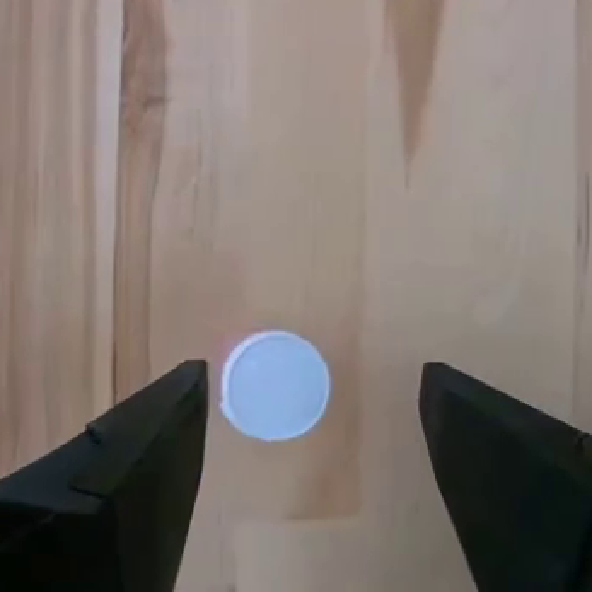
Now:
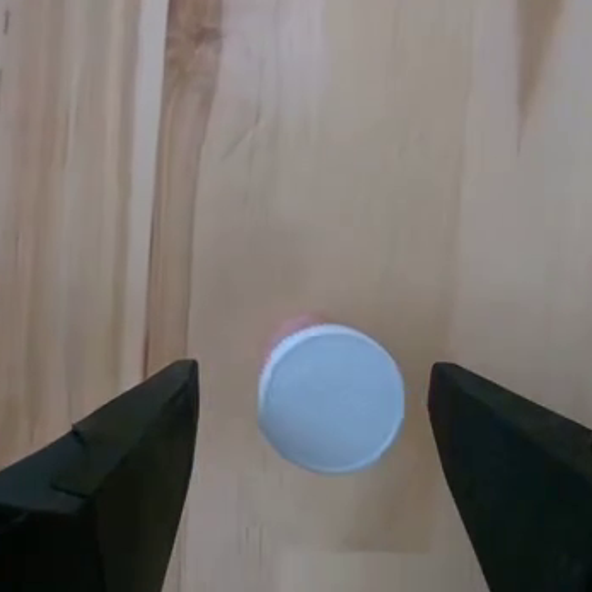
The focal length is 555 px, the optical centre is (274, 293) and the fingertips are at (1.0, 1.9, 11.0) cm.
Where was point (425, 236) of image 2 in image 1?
[339, 254]
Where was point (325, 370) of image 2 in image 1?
[271, 367]
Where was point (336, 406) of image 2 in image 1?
[281, 391]
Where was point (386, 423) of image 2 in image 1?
[316, 406]
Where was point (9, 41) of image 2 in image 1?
out of view
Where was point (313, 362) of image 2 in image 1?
[261, 362]
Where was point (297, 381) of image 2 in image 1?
[252, 374]
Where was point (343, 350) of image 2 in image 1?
[283, 350]
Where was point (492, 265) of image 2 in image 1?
[393, 274]
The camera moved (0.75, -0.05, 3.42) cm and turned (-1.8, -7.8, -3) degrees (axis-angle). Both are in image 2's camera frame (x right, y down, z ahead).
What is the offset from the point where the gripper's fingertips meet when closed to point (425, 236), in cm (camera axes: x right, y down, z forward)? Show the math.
In image 1: (339, 254)
Lens distortion: small
Without the rotation = (339, 254) rotated by (1.8, 7.8, 3) degrees = (420, 241)
Shift in x = 420 - 425 = -5 px, too small to triangulate
Estimated depth ≈ 16.1 cm
Right of the camera = (x - centre x) · depth / focal length = (425 - 274) · 16.1 / 555 = 4.4 cm
Down from the camera = (y - centre y) · depth / focal length = (236 - 293) · 16.1 / 555 = -1.7 cm
Offset = (right, down, depth) - fingertips = (4.4, -1.7, 16.1) - (1.0, 1.9, 11.0) = (3.4, -3.6, 5.1) cm
Between the fingers? no
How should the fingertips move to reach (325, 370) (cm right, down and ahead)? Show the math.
In image 1: (271, 367)
Lens distortion: small
Without the rotation = (271, 367) rotated by (1.8, 7.8, 3) degrees = (343, 352)
Shift in x = 343 - 325 = 18 px
Pixels from centre = 343 - 274 = 69 px
Depth = (focal length · move right - pixels from centre · move ahead) / shift = (555 · 0.75 - 69 · 3.42) / 18 = (416.25 - 235.98) / 18 = 180.27 / 18 = 10.0 cm
Right of the camera = (x - centre x) · depth / focal length = (325 - 274) · 10.0 / 555 = 0.9 cm
Down from the camera = (y - centre y) · depth / focal length = (370 - 293) · 10.0 / 555 = 1.4 cm
Offset = (right, down, depth) - fingertips = (0.9, 1.4, 10.0) - (1.0, 1.9, 11.0) = (-0.1, -0.5, -1.0) cm
Between the fingers? yes
